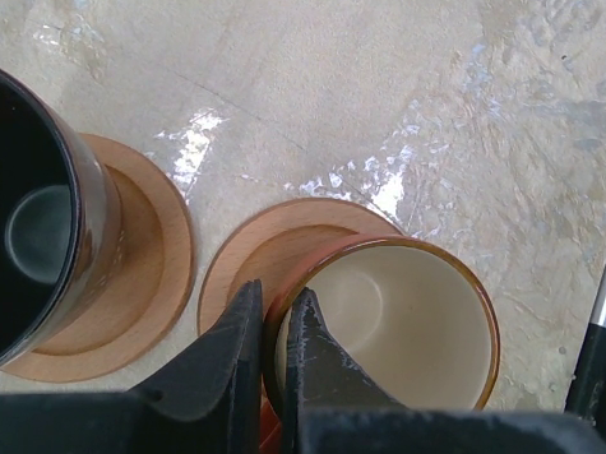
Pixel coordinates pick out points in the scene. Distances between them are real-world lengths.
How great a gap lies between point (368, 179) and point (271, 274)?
5.4 cm

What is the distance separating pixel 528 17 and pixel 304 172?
0.119 meters

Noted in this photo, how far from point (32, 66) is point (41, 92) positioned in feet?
0.034

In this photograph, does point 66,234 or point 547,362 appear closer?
point 66,234

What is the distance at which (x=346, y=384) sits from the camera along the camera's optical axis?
7.8 centimetres

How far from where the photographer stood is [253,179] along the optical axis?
193 mm

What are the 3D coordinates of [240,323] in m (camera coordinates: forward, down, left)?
(0.109, 0.021, 0.014)

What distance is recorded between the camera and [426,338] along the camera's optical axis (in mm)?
161

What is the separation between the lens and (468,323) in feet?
0.477

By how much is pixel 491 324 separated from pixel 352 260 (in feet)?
0.171

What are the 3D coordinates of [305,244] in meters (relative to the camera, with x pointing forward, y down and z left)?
(0.188, 0.006, -0.001)

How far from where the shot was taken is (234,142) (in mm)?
193

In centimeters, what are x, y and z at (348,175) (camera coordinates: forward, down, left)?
(19.7, -2.1, -1.8)

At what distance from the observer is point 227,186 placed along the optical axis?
0.630ft

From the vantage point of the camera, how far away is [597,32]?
0.695ft

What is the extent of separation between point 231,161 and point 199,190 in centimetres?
1.7

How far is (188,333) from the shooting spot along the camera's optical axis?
0.618ft

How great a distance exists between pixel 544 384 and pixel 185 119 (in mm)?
179

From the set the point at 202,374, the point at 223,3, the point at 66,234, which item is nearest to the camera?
the point at 202,374

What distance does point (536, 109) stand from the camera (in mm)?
207

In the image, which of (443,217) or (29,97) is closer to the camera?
(29,97)

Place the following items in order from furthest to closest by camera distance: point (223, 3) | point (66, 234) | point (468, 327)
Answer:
1. point (223, 3)
2. point (66, 234)
3. point (468, 327)

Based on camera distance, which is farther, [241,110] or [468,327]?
[241,110]
